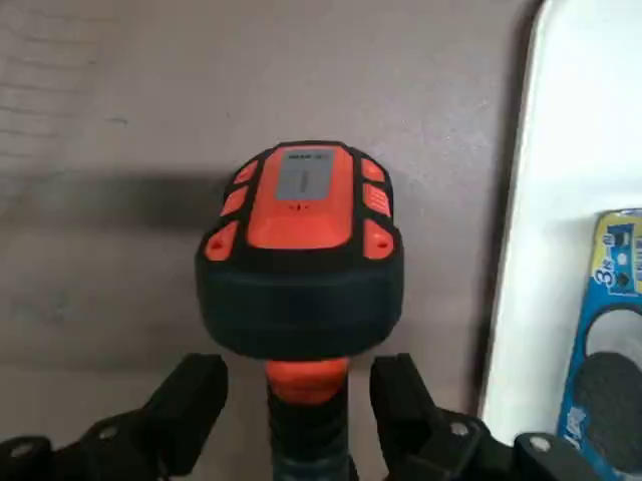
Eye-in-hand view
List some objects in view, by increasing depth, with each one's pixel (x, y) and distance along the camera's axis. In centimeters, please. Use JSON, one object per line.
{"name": "orange black cordless drill", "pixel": [300, 270], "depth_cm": 10.8}
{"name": "blue sponge package", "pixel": [601, 415], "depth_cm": 18.4}
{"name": "white tray", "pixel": [578, 156], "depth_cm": 18.7}

